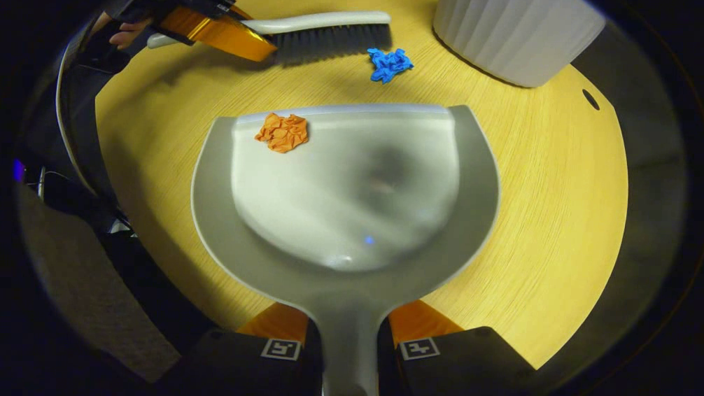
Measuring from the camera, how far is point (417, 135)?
0.555ft

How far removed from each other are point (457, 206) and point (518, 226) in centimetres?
7.4

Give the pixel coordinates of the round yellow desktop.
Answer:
(549, 223)

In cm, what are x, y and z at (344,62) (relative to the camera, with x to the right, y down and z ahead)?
(-0.7, -16.8, 20.3)

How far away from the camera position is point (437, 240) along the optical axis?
148 mm

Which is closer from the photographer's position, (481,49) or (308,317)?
(308,317)

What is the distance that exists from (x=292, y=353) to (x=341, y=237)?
0.102m

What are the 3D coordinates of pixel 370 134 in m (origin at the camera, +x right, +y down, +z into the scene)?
(0.015, -0.057, 0.171)

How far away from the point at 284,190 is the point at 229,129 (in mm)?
83

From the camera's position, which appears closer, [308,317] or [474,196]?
[308,317]

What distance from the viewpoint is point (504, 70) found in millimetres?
162

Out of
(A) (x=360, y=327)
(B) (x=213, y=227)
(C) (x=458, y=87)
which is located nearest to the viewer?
(A) (x=360, y=327)

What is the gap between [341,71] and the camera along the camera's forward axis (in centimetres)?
20.0

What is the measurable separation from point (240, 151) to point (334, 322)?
0.163 m

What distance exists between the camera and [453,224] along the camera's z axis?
147 mm

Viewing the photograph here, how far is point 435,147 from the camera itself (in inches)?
6.57

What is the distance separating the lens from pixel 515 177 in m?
0.168

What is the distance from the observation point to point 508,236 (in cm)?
15.7
